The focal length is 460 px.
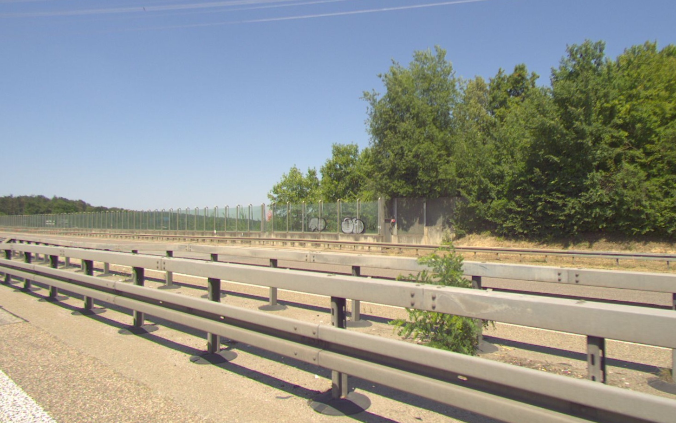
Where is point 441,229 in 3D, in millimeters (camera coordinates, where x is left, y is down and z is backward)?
(-7213, 1214, -31785)

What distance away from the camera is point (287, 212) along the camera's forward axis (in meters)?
39.2

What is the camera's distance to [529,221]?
2663 centimetres

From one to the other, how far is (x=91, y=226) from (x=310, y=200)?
4442 centimetres

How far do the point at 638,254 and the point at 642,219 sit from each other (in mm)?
1880

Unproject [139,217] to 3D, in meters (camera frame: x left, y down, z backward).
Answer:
(24.87, 0.69, -60.20)

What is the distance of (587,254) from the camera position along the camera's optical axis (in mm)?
21250

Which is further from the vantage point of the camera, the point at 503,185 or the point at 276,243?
the point at 276,243

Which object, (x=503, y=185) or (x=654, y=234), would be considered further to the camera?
(x=503, y=185)

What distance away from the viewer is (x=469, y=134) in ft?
110

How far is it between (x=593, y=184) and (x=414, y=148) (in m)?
11.4

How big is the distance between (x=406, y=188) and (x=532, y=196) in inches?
335

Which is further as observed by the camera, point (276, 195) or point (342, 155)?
point (276, 195)

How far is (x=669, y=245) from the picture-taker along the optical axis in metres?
22.3

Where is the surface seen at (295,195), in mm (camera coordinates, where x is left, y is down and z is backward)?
(3943, -1441, -43781)

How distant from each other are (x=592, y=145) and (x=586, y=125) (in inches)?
48.7

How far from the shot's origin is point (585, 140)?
24.0 metres

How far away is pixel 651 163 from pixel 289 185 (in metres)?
29.3

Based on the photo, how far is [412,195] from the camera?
105 ft

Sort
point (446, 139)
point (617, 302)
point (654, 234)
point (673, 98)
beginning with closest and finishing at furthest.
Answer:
point (617, 302) < point (654, 234) < point (673, 98) < point (446, 139)

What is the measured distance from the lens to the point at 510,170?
27.1m

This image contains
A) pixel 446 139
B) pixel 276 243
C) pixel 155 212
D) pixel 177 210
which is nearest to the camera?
pixel 446 139

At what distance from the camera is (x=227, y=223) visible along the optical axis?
46.2 m
